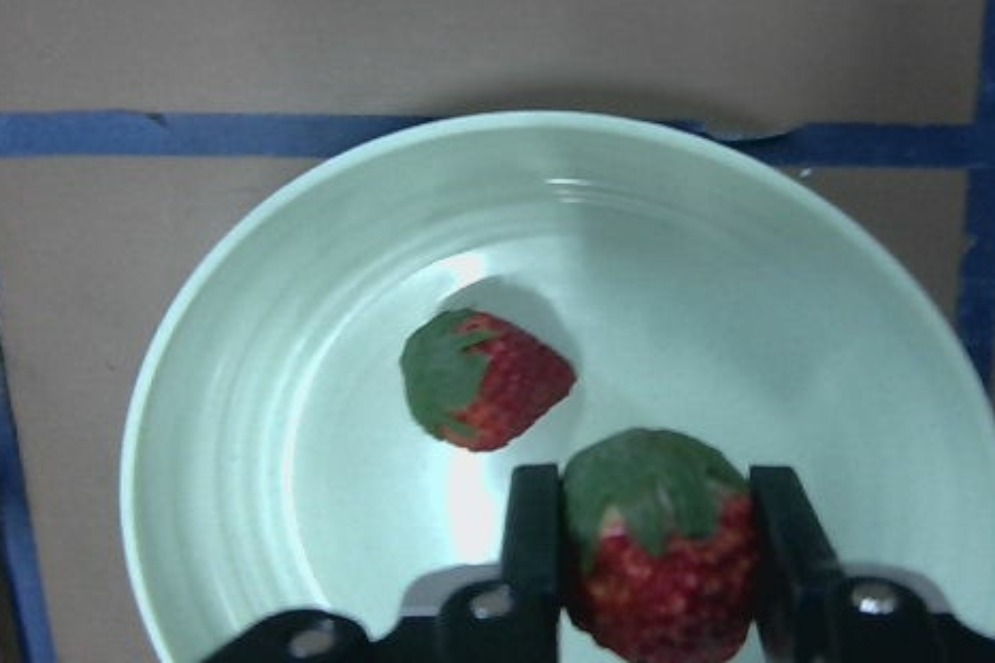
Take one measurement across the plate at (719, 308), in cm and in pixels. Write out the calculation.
Actual span ≈ 17.7 cm
Edges: (131, 404), (965, 361)
Apparent span = √((965 - 131)² + (404 - 361)²) = 835 px
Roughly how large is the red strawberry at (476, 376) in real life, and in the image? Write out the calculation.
Actual span ≈ 3.0 cm
Edges: (426, 325), (526, 426)
Apparent span = √((526 - 426)² + (426 - 325)²) = 142 px
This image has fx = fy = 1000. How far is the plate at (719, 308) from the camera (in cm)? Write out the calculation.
Depth = focal length × actual span / apparent span = 1000 × 17.7 / 835 = 21.2 cm
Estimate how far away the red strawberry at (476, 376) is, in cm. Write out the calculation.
Depth = focal length × actual span / apparent span = 1000 × 3.0 / 142 = 21.1 cm
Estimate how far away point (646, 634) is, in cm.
13.2
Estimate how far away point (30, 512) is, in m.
0.254
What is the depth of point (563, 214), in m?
0.215
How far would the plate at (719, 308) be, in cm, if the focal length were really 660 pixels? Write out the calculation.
Depth = focal length × actual span / apparent span = 660 × 17.7 / 835 = 14.0 cm
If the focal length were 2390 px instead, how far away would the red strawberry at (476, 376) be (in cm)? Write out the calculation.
Depth = focal length × actual span / apparent span = 2390 × 3.0 / 142 = 50.5 cm
